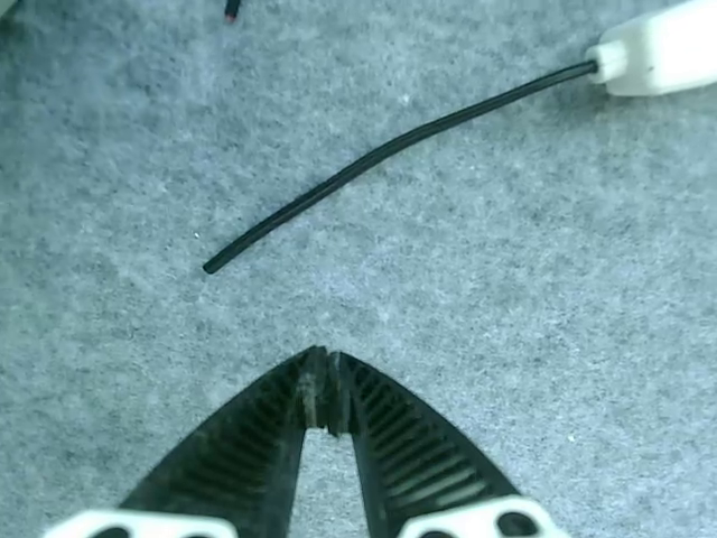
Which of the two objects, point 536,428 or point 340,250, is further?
point 536,428

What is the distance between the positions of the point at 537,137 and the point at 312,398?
0.107 meters

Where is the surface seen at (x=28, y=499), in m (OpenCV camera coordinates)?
(-0.134, 0.090, 0.197)

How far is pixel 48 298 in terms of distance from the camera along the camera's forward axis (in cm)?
17.0

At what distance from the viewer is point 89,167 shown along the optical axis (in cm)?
15.6

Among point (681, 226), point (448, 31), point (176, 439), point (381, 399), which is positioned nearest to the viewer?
point (381, 399)

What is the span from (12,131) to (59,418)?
0.333 feet

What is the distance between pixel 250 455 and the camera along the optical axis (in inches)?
3.51

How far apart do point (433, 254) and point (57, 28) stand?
13.0cm

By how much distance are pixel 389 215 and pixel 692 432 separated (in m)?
0.148

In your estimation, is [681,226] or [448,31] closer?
[448,31]

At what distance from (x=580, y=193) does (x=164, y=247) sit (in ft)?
0.448

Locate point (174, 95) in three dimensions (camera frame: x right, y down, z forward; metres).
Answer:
(-0.058, -0.051, 0.151)

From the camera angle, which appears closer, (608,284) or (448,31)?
(448,31)

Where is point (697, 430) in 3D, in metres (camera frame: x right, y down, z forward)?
(0.127, 0.063, 0.197)

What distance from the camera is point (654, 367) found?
187mm

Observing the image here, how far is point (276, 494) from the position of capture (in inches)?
3.26

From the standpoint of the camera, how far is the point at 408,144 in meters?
0.155

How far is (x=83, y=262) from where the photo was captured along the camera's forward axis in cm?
16.6

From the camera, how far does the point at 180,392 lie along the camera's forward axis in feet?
0.601

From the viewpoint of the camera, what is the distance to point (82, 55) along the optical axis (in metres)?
0.146

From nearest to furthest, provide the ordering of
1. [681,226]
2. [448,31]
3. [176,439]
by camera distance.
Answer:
[448,31] → [681,226] → [176,439]

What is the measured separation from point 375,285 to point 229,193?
5.6 centimetres
